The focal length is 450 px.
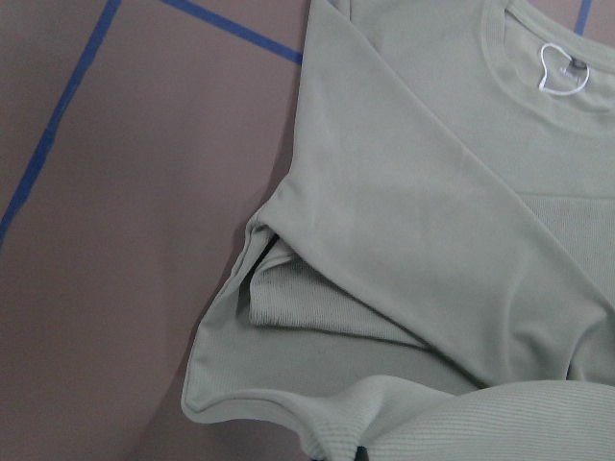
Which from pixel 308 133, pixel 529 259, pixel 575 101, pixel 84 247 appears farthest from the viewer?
pixel 575 101

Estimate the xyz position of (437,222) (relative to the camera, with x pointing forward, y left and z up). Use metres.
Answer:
(0.393, -0.114, 0.009)

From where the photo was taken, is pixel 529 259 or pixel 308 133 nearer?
pixel 308 133

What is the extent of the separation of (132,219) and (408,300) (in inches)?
9.27

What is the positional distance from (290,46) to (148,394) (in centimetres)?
30.5

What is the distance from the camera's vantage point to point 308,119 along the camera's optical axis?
1.243 ft

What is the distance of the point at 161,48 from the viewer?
36.3cm

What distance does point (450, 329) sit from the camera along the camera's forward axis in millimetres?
386

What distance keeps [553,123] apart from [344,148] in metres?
0.21

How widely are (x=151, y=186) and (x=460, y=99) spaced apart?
282 mm

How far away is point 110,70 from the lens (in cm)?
35.4

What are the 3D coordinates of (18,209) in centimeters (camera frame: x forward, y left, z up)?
(33.4, 21.7, 1.7)

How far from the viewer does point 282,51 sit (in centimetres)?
38.2

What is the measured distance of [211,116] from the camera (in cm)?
36.6

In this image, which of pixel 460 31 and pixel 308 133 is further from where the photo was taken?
pixel 460 31

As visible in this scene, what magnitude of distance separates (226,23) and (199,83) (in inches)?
2.26

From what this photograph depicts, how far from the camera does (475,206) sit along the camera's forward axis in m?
0.40

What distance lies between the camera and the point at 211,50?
37.0 cm

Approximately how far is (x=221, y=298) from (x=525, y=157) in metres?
0.30

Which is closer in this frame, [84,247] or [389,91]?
[84,247]

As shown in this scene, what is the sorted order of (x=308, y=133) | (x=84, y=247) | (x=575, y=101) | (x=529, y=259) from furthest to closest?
(x=575, y=101), (x=529, y=259), (x=308, y=133), (x=84, y=247)

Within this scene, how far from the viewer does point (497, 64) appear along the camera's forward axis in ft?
1.37

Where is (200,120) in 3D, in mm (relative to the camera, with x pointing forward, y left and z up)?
(364, 88, 92)
